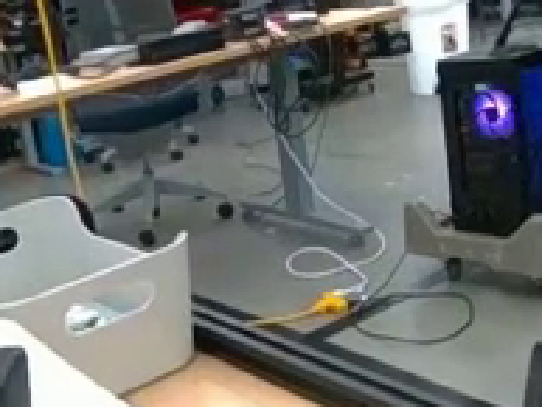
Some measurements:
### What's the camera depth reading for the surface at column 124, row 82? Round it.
2.5 meters

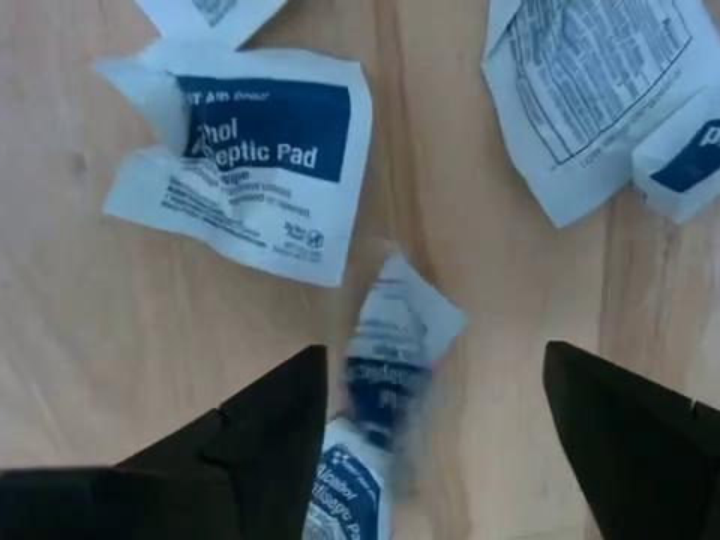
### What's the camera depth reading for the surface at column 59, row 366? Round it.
0.1 meters

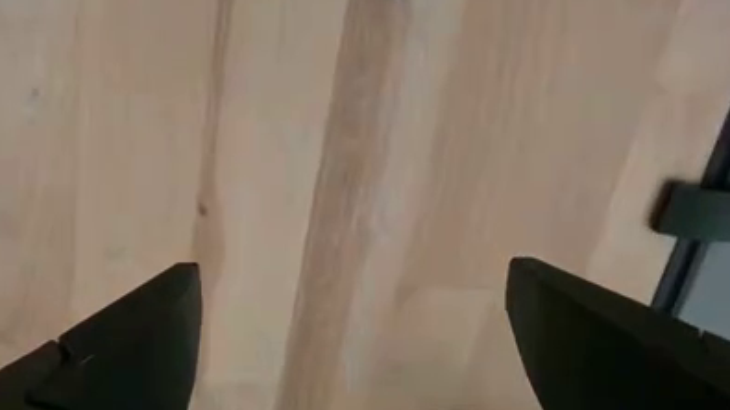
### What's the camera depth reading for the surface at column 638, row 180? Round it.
0.3 meters

